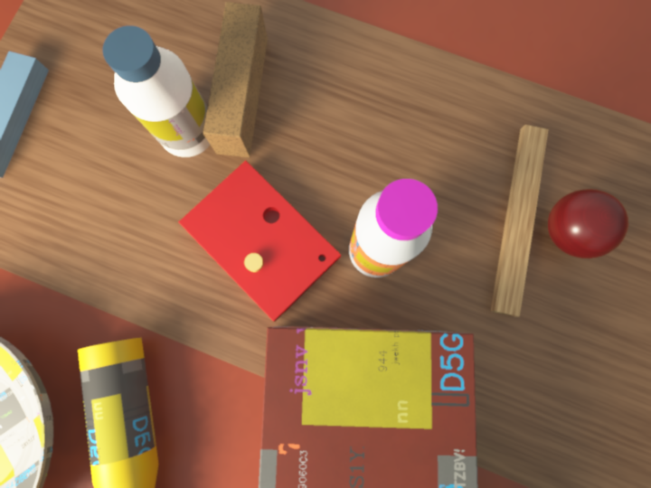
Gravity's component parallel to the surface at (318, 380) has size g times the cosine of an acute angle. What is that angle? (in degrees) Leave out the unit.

90

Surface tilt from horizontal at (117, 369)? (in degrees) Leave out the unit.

32

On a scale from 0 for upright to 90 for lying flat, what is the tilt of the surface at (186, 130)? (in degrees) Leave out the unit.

0

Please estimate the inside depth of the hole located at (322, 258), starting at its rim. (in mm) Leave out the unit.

10

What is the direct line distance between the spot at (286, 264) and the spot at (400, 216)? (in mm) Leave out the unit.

139

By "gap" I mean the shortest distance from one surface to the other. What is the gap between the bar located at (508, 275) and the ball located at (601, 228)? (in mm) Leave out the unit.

10

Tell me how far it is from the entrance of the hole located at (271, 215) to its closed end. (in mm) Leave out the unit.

11

